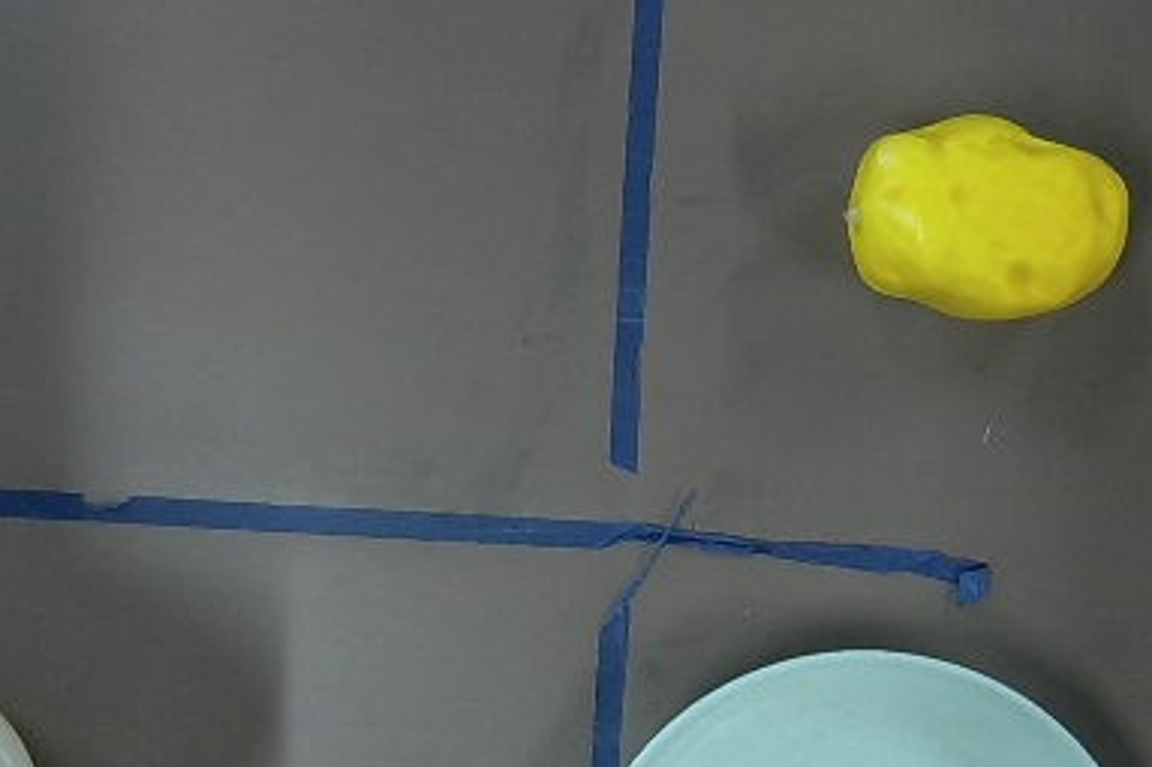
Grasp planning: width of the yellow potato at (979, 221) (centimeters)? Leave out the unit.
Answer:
6
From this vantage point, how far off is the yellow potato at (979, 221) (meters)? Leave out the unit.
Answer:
0.44
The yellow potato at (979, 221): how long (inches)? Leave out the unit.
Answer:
3
